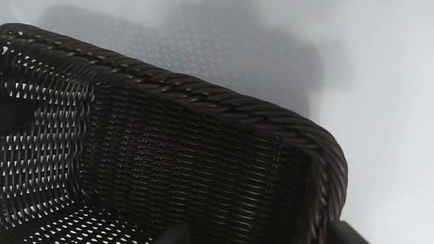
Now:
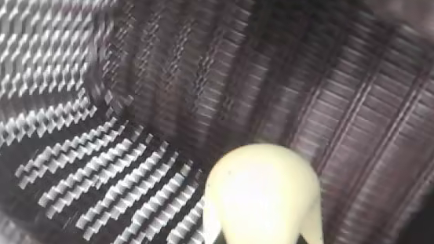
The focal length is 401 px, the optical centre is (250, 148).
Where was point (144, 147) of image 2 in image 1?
[104, 221]
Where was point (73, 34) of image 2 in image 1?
[58, 156]
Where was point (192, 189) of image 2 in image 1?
[135, 243]
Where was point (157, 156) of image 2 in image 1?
[113, 226]
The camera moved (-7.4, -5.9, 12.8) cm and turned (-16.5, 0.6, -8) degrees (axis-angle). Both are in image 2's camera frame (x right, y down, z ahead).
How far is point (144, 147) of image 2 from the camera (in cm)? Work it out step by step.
In image 1: (104, 221)
Lens distortion: small
With the camera's turn undone = (104, 221) rotated by (16.5, -0.6, 8) degrees = (99, 84)
Disparity in y = 84 - 147 = -63 px
Pixels from centre = 84 - 148 = -64 px
Depth = (focal length * move down - pixels from centre * move ahead) / disparity = (401 * (-5.9) - (-64) * 12.8) / (-63) = (-2365.9 - (-819.2)) / (-63) = -1546.7 / (-63) = 24.6 cm
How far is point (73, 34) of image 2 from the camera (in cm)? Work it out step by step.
In image 1: (58, 156)
Lens distortion: small
With the camera's turn undone = (58, 156) rotated by (16.5, -0.6, 8) degrees = (53, 9)
Disparity in y = 9 - 34 = -25 px
Pixels from centre = 9 - 148 = -139 px
Depth = (focal length * move down - pixels from centre * move ahead) / disparity = (401 * (-5.9) - (-139) * 12.8) / (-25) = (-2365.9 - (-1779.2)) / (-25) = -586.7 / (-25) = 23.5 cm
